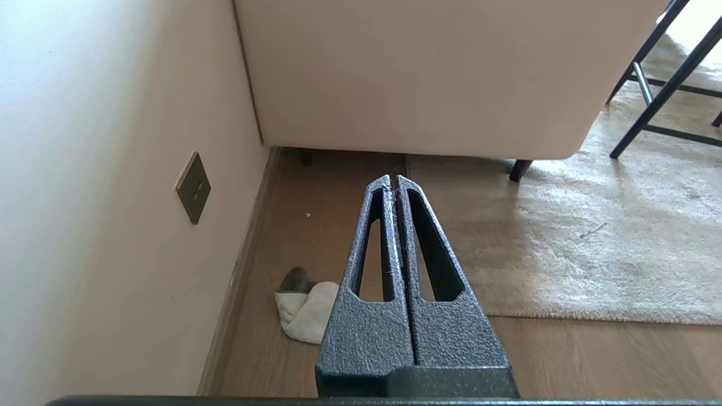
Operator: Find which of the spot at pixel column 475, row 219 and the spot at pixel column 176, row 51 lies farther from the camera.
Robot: The spot at pixel column 475, row 219
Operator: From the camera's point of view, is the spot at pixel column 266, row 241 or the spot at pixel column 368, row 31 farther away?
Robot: The spot at pixel column 266, row 241
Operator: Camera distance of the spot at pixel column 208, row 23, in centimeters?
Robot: 61 cm
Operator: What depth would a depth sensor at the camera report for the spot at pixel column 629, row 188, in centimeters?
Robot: 115 cm
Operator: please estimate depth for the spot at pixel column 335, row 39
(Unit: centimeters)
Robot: 76 cm
